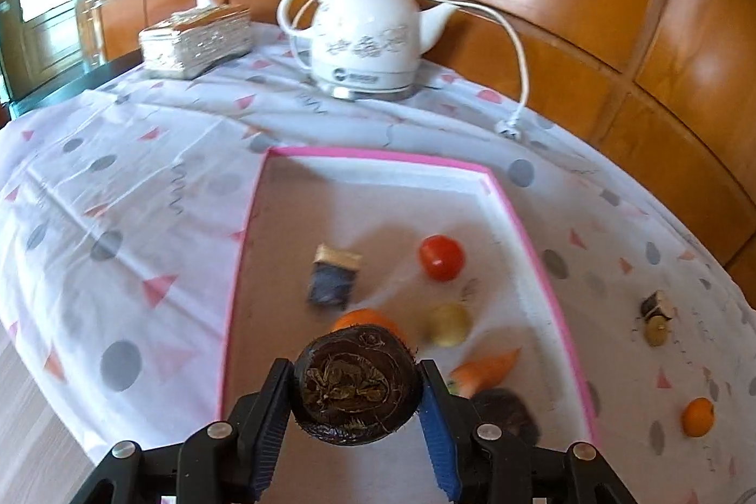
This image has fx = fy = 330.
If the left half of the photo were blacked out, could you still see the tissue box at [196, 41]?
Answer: no
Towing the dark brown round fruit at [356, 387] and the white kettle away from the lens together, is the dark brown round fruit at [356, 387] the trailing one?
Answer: yes
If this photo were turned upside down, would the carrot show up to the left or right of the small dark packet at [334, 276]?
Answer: left
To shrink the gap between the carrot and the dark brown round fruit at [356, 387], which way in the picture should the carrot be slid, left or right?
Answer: left
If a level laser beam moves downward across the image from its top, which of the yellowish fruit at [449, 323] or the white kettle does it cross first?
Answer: the white kettle
